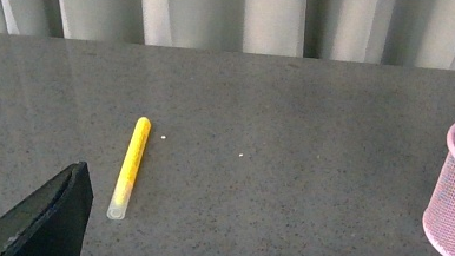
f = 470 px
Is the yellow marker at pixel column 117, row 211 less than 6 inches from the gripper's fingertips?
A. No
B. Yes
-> A.
